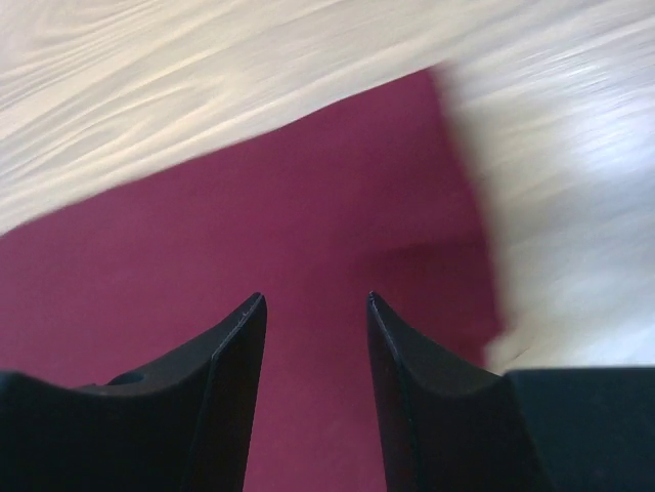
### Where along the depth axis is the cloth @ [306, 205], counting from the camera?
Roughly 19.2 centimetres

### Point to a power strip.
I'd need a view that shows the power strip, and this one doesn't.

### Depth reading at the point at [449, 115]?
Roughly 15.8 centimetres

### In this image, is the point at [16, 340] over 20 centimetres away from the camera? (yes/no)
Yes

